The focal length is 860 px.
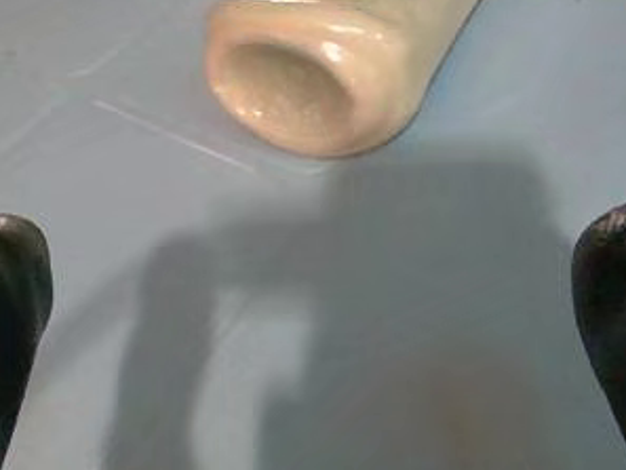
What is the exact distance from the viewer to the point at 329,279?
21.4cm

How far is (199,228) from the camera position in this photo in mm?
235

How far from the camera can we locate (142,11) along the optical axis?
33.2 cm

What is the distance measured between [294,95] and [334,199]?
3.2 cm

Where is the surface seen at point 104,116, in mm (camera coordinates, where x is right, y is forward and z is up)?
(-71, 283, 40)

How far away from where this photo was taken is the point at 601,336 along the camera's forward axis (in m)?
0.099

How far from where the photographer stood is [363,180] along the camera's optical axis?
9.30 inches

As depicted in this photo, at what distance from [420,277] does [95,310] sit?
0.275 feet

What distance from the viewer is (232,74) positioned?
220 millimetres

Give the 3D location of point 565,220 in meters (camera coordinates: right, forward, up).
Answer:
(0.062, 0.213, 0.004)

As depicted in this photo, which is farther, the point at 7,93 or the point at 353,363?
the point at 7,93

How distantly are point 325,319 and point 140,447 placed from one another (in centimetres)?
5.2

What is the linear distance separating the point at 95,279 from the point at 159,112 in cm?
7.3

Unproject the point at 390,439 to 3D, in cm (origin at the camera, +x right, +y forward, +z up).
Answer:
(1.6, 17.9, -4.2)

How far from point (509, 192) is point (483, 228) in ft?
0.046

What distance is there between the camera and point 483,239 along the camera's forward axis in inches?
8.45

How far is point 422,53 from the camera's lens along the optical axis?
210 mm

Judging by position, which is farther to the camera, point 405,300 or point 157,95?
point 157,95

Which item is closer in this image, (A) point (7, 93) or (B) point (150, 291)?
(B) point (150, 291)

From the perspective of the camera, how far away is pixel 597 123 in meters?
0.235

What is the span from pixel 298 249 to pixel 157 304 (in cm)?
3.9
